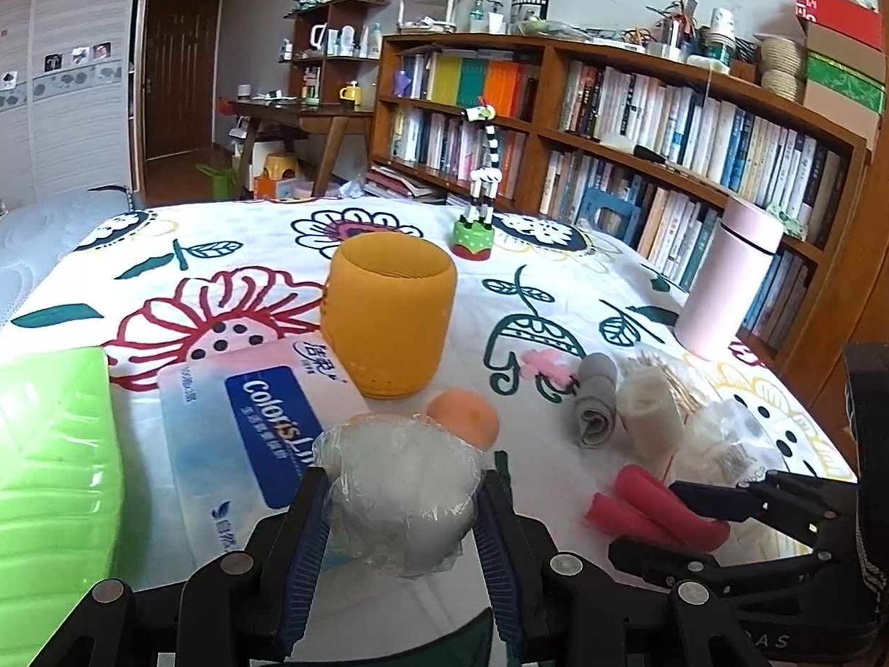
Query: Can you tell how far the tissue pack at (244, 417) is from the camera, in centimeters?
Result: Its depth is about 16.8 cm.
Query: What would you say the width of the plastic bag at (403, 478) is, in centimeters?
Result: 3.6 cm or so.
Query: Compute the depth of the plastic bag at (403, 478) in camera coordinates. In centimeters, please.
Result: Depth: 10.8 cm.
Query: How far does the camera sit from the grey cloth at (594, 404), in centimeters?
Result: Looks like 23.9 cm.
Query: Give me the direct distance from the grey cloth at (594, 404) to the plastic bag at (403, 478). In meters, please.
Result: The distance is about 0.173 m.
